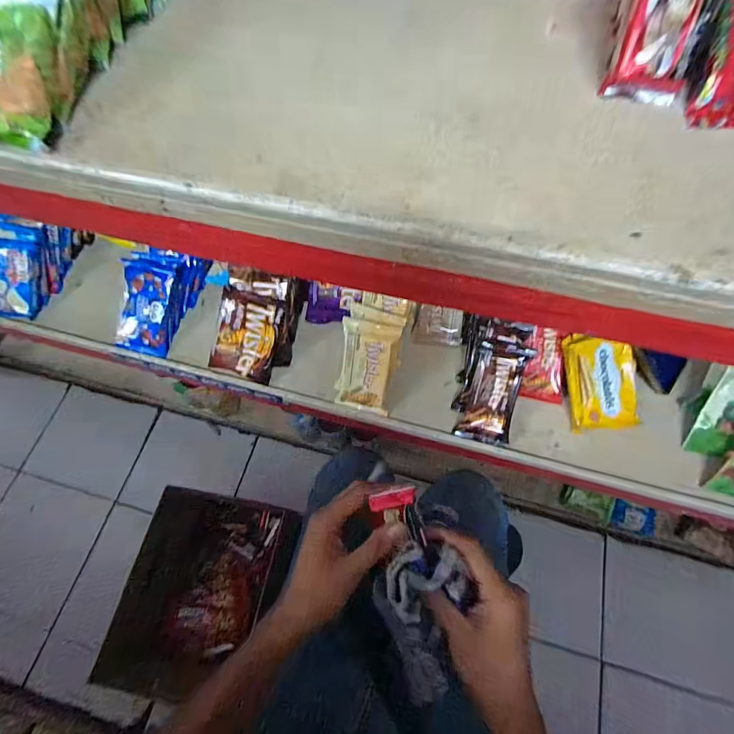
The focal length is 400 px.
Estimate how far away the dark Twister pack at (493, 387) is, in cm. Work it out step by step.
Opposite edges: (502, 346), (475, 440)
Real span: about 13.5 cm
Apparent span = sqrt((502 - 475)^2 + (440 - 346)^2) = 98 px
Distance from the camera = focal length * real span / apparent span = 400 * 13.5 / 98 = 55.1 cm
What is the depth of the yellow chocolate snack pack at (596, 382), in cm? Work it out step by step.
Opposite edges: (580, 334), (580, 431)
Real span: about 13.3 cm
Apparent span = 431 - 334 = 97 px
Distance from the camera = focal length * real span / apparent span = 400 * 13.3 / 97 = 54.8 cm
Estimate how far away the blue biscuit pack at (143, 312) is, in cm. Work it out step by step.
Opposite edges: (154, 260), (143, 354)
Real span: about 15.1 cm
Apparent span = sqrt((154 - 143)^2 + (354 - 260)^2) = 95 px
Distance from the camera = focal length * real span / apparent span = 400 * 15.1 / 95 = 63.6 cm
